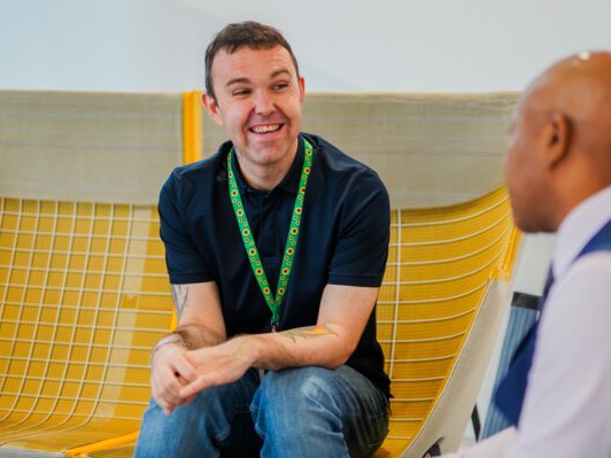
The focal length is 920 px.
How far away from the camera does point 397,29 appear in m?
2.81

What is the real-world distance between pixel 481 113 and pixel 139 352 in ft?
3.48

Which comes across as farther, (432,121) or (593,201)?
(432,121)

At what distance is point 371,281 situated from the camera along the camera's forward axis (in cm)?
180

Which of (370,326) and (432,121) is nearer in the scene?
(370,326)

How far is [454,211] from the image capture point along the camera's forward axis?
7.56 feet

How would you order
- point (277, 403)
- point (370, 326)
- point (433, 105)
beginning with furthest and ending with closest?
point (433, 105) → point (370, 326) → point (277, 403)

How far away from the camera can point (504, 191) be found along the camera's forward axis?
2.22 metres

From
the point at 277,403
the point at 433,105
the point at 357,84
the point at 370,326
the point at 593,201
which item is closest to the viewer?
the point at 593,201

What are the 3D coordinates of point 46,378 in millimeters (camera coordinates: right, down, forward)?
(-668, 386, 2381)

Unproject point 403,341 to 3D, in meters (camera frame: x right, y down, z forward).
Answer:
(0.24, 0.27, 2.23)

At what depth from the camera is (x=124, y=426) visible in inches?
87.1

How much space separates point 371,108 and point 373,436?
35.5 inches

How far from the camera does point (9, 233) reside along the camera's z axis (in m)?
2.54

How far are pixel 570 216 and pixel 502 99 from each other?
50.1 inches

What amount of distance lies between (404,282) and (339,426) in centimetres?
74

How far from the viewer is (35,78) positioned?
3.10m

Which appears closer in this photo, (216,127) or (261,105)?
(261,105)

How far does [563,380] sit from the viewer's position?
90 cm

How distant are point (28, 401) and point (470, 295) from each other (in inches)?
45.0

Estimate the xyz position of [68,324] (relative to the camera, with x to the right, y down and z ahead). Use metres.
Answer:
(-0.63, 0.25, 2.45)

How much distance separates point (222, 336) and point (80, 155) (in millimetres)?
865

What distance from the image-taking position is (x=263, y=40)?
1.85 metres
